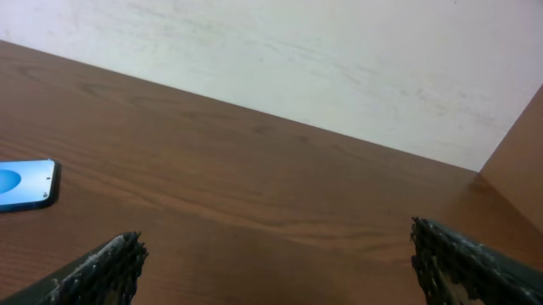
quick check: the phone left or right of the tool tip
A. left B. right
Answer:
A. left
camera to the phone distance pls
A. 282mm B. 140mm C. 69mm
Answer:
A. 282mm
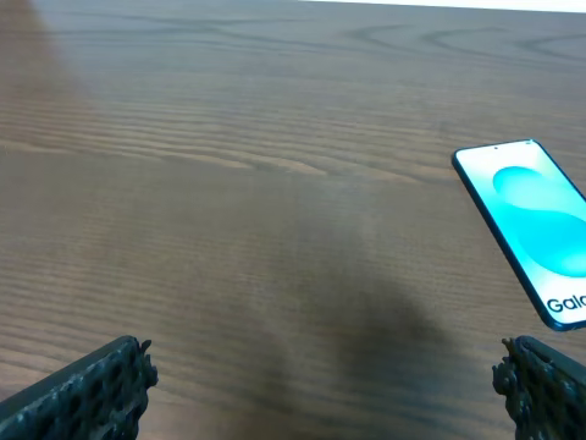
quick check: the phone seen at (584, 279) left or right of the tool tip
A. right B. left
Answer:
A. right
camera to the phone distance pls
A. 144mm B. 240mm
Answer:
B. 240mm
